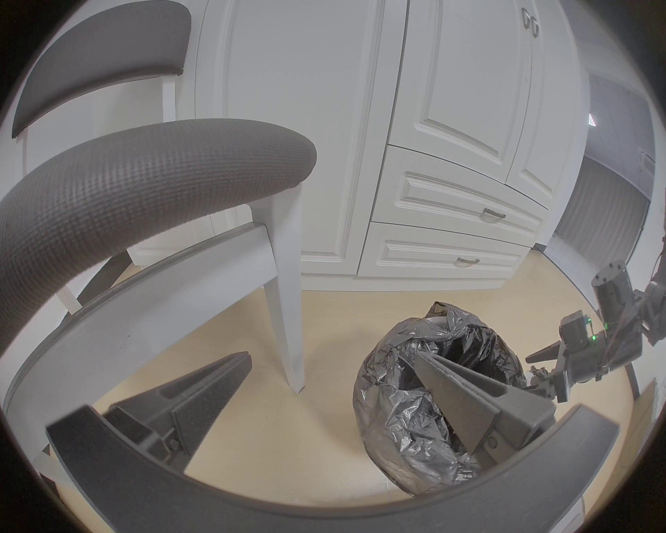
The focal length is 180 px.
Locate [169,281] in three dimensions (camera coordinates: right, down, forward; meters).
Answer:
(-0.075, 0.007, 0.065)

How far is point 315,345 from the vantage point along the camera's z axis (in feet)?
1.448

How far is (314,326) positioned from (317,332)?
0.020 meters

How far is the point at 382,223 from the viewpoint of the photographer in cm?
44.0

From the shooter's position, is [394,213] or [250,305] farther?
[250,305]

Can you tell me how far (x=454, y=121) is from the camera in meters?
0.279

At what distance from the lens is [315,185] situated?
0.370 metres

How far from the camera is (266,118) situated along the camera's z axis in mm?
273

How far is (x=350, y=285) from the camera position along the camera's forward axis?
22.91 inches

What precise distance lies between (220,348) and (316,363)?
0.819 feet

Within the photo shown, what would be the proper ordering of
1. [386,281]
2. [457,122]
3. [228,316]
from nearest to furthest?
[457,122]
[228,316]
[386,281]

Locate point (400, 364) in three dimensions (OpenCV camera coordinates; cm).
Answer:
(7.9, 11.1, 18.2)

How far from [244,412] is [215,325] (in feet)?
0.829

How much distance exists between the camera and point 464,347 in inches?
8.89

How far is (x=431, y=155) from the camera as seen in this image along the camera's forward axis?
1.095 feet

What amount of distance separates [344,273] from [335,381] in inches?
11.62

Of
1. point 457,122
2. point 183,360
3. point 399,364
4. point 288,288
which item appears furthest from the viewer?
point 183,360

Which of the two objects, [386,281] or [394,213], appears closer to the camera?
[394,213]

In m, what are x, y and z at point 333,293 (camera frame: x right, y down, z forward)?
(0.005, 0.088, 0.590)

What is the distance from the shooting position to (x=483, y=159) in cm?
32.9

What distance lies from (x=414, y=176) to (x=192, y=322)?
1.496 ft

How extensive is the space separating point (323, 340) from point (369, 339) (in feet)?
0.418

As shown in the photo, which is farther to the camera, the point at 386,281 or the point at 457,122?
the point at 386,281
